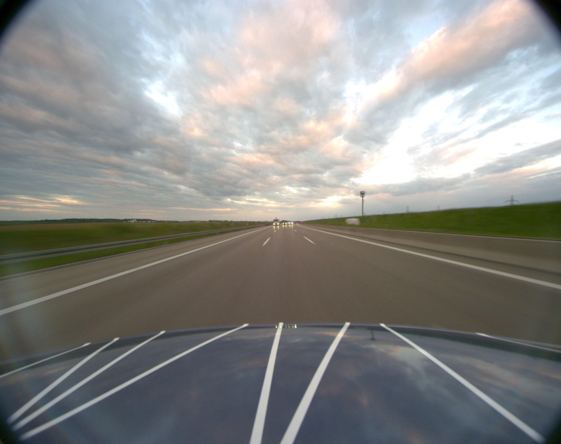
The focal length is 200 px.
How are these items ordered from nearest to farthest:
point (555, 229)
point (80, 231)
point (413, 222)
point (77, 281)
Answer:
point (77, 281), point (80, 231), point (555, 229), point (413, 222)

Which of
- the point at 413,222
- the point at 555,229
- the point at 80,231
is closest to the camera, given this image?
the point at 80,231

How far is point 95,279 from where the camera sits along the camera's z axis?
637cm

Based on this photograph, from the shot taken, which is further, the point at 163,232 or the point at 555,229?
the point at 555,229

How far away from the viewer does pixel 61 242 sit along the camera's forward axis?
34.4 ft

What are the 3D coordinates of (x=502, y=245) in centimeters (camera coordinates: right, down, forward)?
(711, 68, 634)

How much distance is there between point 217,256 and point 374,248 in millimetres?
8652

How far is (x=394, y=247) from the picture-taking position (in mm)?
11672

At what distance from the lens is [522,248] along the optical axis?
5.77 metres

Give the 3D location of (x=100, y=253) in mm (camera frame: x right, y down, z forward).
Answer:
(-9341, 1521, 10150)

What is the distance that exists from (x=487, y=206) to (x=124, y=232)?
5025cm

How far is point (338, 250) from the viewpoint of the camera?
36.6 ft

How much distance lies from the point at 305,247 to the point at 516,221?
31695 mm

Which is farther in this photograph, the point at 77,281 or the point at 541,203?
the point at 541,203

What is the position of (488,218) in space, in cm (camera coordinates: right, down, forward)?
(3107, -81, 2955)

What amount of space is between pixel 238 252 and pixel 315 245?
5.22m

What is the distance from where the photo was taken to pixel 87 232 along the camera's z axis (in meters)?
12.3

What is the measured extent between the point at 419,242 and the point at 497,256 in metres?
3.66

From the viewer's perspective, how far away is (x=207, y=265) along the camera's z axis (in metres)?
7.96

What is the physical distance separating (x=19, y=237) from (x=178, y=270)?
8.77 meters

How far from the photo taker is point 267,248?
12.6m

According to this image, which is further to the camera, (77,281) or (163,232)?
(163,232)

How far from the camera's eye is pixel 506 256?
20.3 ft
